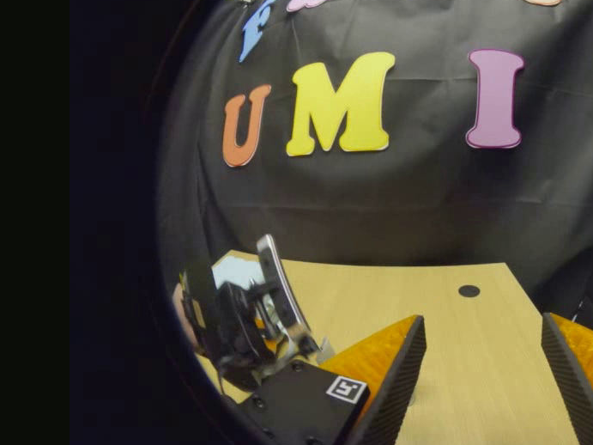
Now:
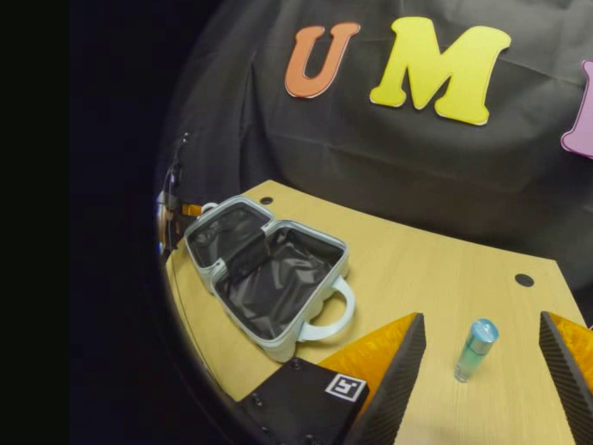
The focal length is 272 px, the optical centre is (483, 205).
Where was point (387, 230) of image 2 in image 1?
[332, 272]
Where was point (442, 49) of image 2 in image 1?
[335, 87]
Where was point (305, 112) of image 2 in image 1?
[242, 179]
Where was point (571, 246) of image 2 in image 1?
[514, 243]
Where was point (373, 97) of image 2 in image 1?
[289, 150]
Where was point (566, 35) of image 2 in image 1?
[451, 34]
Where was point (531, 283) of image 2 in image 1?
[477, 292]
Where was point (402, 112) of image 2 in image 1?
[314, 157]
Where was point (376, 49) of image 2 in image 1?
[284, 104]
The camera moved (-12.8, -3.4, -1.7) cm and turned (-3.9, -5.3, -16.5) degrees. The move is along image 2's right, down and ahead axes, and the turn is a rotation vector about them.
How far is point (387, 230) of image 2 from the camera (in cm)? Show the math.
In image 1: (332, 272)
Lens distortion: too large to triangulate
Depth ≈ 71.6 cm
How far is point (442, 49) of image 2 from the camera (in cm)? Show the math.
In image 1: (335, 87)
Lens distortion: too large to triangulate
Depth ≈ 64.3 cm
